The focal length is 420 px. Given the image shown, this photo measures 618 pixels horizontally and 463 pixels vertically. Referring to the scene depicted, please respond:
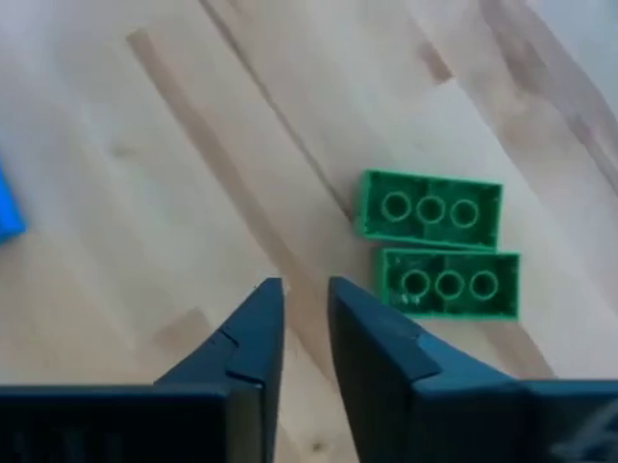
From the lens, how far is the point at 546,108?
0.225 m

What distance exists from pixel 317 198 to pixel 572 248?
5.26 inches

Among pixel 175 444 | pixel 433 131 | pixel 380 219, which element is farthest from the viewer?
pixel 433 131

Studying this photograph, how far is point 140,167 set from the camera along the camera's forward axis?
0.205 metres

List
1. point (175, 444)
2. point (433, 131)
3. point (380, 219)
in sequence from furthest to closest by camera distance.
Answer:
point (433, 131) → point (380, 219) → point (175, 444)

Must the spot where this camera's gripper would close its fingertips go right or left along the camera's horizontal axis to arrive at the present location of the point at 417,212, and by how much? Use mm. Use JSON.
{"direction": "right", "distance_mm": 48}

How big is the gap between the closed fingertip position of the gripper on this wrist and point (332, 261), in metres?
0.104

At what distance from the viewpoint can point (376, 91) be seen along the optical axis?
217 mm

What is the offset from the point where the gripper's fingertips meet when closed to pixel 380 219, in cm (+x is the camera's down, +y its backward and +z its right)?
(-2.3, -8.5, 3.1)

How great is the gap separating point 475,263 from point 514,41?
0.391 ft

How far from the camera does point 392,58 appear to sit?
21.7 cm

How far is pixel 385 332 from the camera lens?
78mm

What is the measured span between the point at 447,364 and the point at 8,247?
218mm

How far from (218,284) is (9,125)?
0.134 m

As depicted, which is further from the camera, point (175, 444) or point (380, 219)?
point (380, 219)

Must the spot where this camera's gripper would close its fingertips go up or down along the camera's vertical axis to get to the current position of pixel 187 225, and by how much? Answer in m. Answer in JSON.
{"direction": "up", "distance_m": 0.021}

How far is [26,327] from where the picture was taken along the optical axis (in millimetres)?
198

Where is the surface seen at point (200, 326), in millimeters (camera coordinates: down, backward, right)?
(47, -207, -55)

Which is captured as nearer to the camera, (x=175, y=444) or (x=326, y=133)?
(x=175, y=444)

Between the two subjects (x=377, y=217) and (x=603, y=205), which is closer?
(x=377, y=217)

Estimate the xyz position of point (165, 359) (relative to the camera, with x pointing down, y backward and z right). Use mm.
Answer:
(64, -205, -72)

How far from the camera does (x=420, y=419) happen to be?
0.062 metres

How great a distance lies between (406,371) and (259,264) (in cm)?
14.9

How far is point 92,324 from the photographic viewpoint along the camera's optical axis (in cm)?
20.2

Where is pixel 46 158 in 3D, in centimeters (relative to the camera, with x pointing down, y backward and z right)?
(-3.7, -20.1, -13.3)

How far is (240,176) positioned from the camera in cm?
21.0

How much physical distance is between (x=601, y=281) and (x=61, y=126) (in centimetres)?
28.8
